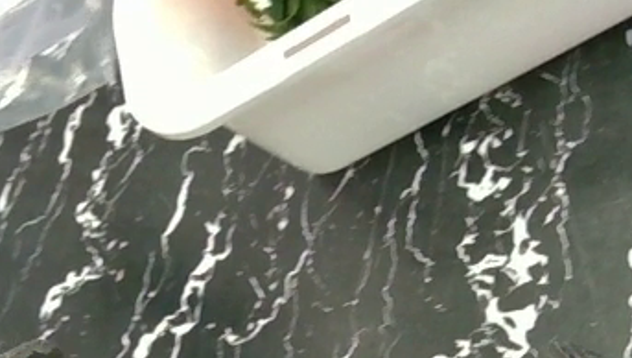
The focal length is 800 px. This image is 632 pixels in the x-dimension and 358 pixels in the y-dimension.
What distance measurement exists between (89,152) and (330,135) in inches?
10.45

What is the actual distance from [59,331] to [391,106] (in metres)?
0.31

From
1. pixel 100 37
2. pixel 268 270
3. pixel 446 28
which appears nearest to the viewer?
pixel 446 28

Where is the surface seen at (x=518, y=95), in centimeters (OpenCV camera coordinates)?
(11.9, -4.8, 47.3)

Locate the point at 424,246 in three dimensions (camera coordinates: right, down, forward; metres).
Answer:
(0.064, 0.040, 0.466)

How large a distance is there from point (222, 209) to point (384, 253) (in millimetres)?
133

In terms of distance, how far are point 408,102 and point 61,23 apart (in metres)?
0.39

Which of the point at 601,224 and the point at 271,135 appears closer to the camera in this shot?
the point at 601,224

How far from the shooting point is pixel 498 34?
420mm

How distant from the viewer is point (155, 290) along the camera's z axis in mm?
558

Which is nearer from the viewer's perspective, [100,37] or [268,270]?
[268,270]

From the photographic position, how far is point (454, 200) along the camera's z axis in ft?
1.53

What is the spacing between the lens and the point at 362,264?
482mm

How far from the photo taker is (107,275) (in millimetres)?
587

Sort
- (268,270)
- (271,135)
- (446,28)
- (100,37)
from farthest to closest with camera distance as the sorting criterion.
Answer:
1. (100,37)
2. (268,270)
3. (271,135)
4. (446,28)

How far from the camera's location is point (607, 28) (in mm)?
460

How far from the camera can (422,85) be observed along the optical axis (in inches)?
17.48

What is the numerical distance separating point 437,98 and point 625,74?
0.341 ft

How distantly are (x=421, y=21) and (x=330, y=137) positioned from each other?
0.10 m

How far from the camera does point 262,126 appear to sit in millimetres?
441

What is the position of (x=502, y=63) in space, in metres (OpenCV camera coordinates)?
(0.103, -0.063, 0.448)

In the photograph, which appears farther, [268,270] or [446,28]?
[268,270]

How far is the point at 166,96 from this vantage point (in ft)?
1.35
